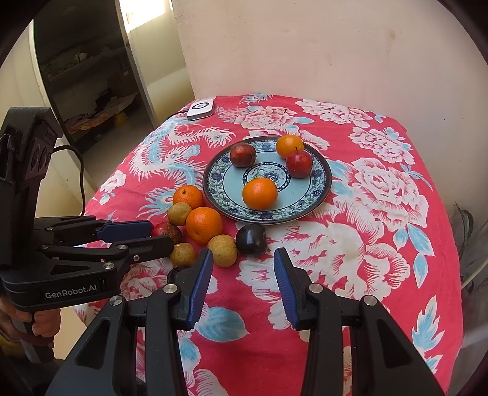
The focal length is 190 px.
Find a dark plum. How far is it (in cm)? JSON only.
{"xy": [250, 239], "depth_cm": 15.2}
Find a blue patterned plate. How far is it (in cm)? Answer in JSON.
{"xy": [213, 189], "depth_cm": 21.3}
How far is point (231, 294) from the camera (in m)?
0.142
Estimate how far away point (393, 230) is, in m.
0.152
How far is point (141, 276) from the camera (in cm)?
16.0
